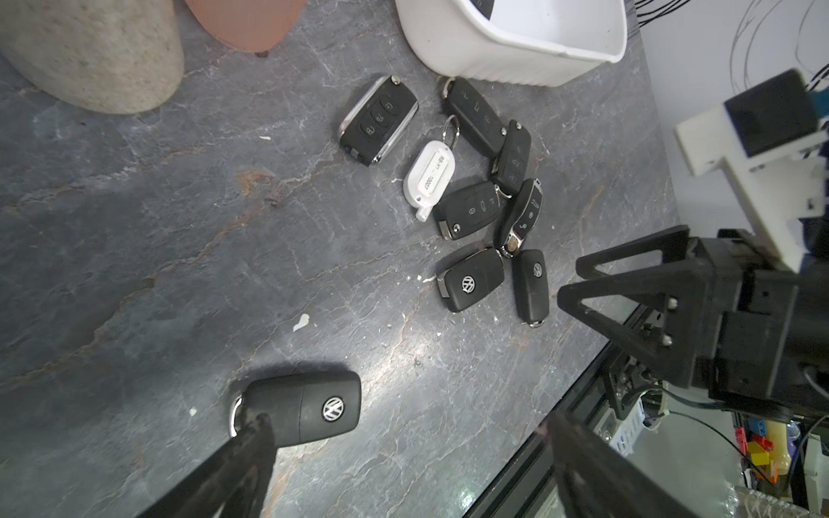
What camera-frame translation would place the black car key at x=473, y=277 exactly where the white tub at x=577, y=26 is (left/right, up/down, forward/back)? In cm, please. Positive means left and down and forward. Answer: -13.1, -25.1, +8.6
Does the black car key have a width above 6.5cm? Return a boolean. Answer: false
